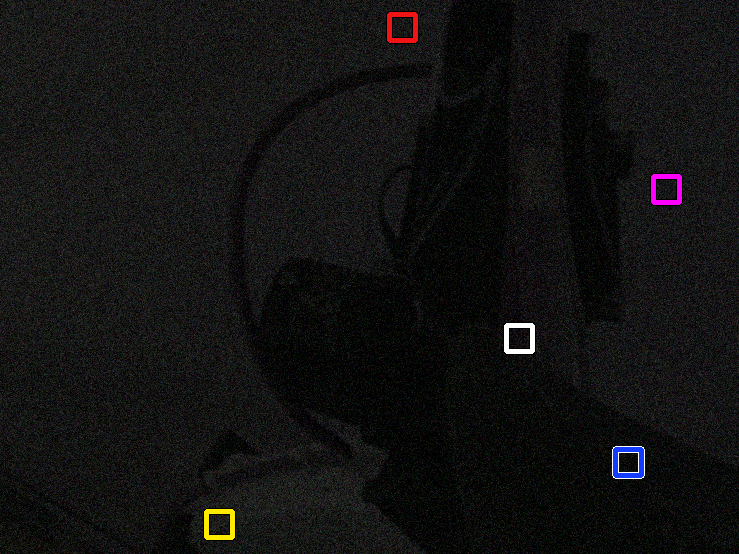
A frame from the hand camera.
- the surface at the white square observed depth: 7.5 in.
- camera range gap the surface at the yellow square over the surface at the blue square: 18.3 in.
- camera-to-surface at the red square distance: 33.0 in.
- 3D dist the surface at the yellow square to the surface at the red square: 17.7 in.
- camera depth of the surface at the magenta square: 33.5 in.
